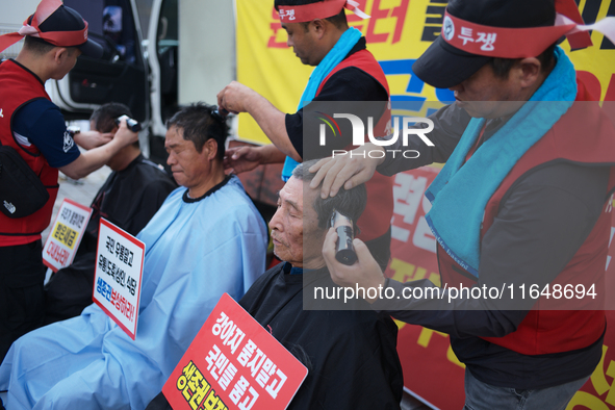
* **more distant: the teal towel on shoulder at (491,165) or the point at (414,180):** point at (414,180)
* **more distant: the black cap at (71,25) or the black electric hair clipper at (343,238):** black cap
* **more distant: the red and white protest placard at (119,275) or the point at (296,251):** red and white protest placard at (119,275)
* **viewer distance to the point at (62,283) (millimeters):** 2491
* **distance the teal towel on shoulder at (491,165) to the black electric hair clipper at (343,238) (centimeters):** 34
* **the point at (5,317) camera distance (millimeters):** 2141
